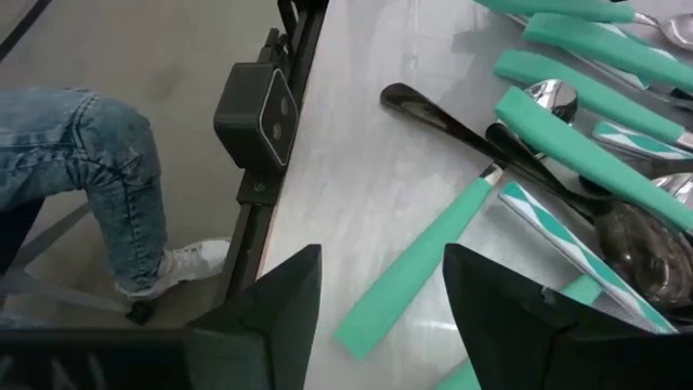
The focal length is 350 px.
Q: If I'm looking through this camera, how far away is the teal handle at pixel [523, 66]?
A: Its depth is about 0.22 m.
